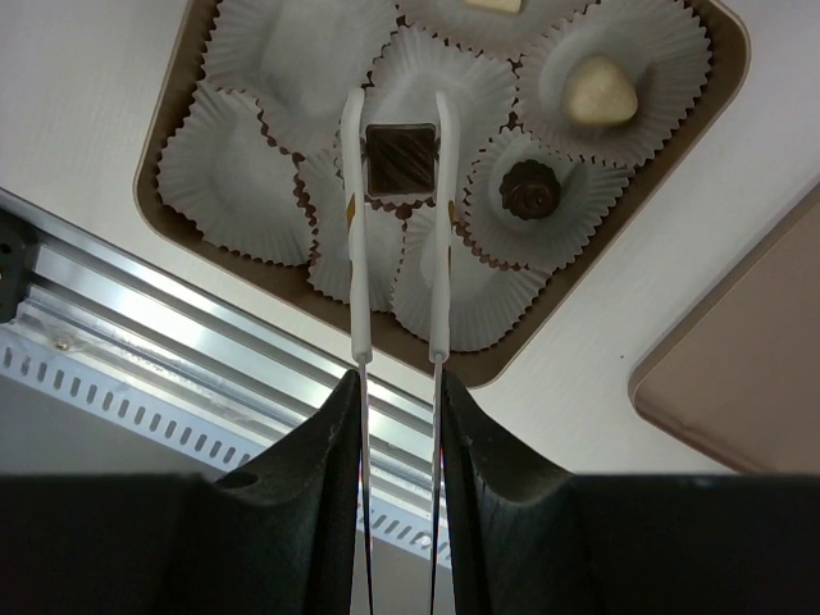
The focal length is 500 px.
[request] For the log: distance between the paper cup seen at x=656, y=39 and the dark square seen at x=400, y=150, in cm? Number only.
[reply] 12.0
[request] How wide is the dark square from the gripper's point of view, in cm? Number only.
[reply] 2.4
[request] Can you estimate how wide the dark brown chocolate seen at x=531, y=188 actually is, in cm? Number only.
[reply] 2.9
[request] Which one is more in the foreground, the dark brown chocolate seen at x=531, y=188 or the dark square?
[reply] dark square
